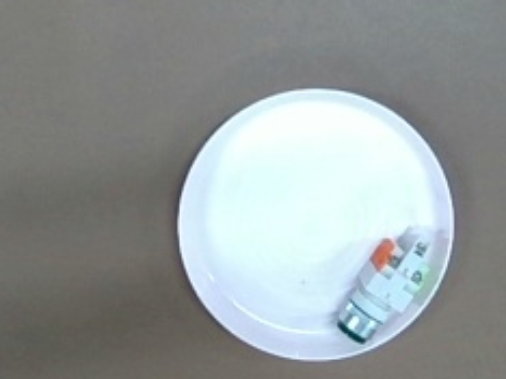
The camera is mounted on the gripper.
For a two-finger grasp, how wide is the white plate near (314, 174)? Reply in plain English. It's about 184 mm across.
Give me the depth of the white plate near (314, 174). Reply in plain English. Around 571 mm.
